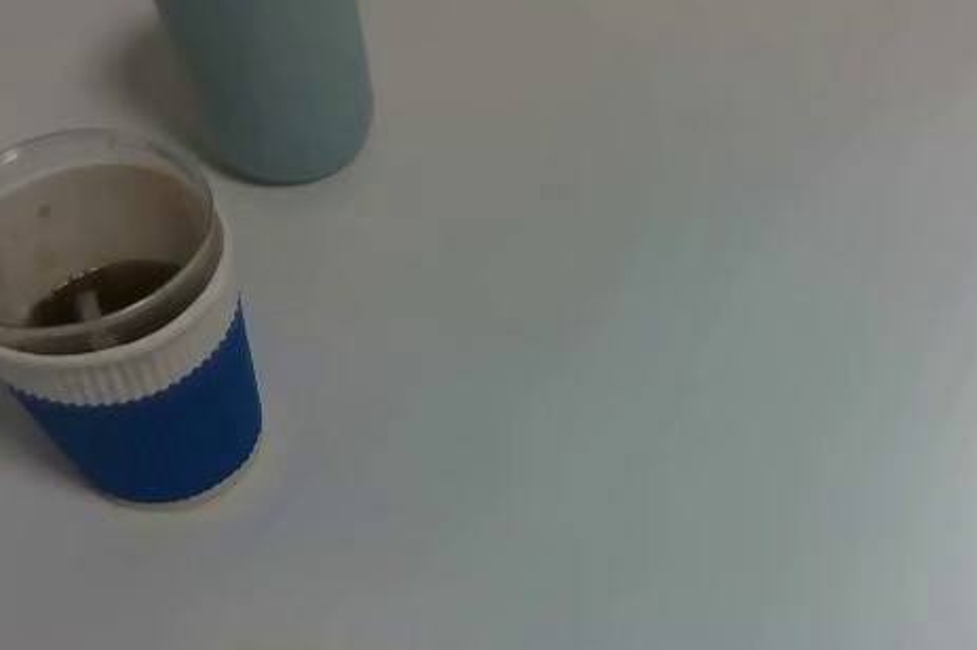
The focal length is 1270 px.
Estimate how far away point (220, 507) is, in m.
0.390
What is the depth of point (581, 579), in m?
0.379
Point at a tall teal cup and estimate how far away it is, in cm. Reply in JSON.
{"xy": [266, 32], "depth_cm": 40.2}
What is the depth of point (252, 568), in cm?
37.7
